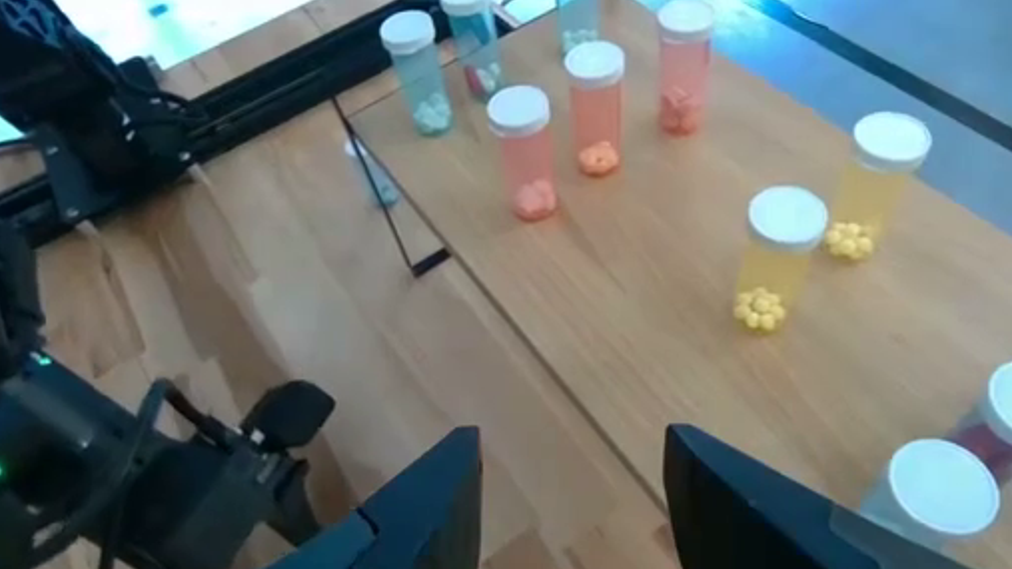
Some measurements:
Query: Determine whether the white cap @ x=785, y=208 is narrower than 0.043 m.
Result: yes
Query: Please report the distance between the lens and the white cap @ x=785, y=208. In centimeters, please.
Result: 22.6
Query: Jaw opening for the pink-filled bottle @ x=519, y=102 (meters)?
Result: 0.023
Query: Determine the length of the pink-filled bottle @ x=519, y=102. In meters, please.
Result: 0.063
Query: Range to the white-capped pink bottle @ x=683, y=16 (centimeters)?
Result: 29.2
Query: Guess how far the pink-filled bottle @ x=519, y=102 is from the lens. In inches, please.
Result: 10.9
